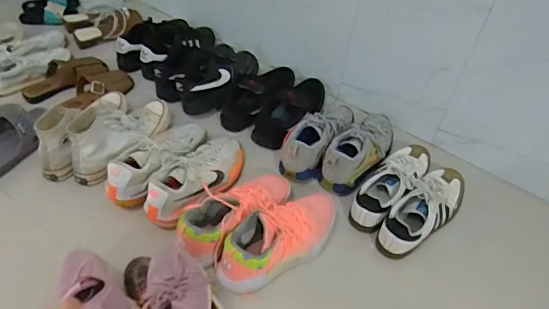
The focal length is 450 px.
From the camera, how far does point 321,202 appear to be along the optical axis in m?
1.029

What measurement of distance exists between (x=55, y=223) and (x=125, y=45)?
0.578 metres

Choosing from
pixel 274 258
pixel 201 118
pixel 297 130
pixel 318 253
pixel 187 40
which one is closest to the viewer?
pixel 274 258

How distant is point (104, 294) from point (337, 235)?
54.8 cm

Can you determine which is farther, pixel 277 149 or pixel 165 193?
pixel 277 149

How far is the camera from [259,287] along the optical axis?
94.6 centimetres

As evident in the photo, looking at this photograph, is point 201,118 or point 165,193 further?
point 201,118

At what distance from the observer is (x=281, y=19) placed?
1.511 metres

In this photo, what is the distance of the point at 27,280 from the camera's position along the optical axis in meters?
1.153

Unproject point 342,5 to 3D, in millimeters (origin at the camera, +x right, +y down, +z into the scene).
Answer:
(207, -451, 1354)

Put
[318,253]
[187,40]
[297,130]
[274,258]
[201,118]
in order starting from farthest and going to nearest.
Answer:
[187,40]
[201,118]
[297,130]
[318,253]
[274,258]

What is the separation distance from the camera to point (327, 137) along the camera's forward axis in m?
1.131

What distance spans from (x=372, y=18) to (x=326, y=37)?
18.5cm

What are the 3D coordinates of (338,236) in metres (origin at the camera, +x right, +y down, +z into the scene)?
(0.151, 0.192, 1.054)

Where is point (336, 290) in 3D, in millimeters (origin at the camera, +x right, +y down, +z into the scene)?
(131, 288, 945)

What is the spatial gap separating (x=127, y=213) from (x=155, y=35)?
2.118 feet

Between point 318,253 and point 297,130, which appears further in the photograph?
point 297,130

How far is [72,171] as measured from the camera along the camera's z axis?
3.665ft

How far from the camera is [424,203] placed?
102.5cm

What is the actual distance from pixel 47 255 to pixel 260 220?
25.02 inches

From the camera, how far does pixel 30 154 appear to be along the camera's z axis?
1.164 meters

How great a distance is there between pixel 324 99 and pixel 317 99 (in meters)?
0.057

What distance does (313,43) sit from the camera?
1456mm
